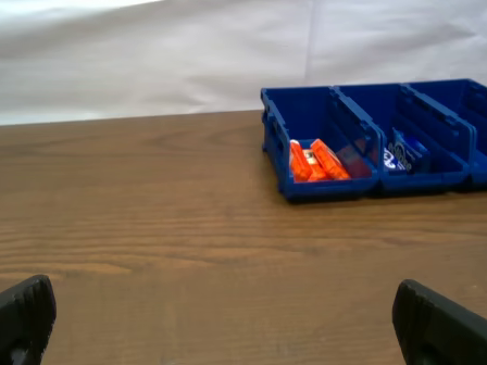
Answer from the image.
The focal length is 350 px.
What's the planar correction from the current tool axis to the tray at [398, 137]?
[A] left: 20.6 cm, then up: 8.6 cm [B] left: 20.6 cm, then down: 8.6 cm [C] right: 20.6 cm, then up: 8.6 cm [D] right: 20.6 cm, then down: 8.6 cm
D
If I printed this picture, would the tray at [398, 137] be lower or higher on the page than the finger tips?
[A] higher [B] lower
A
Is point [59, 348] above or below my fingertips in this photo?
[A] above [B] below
B
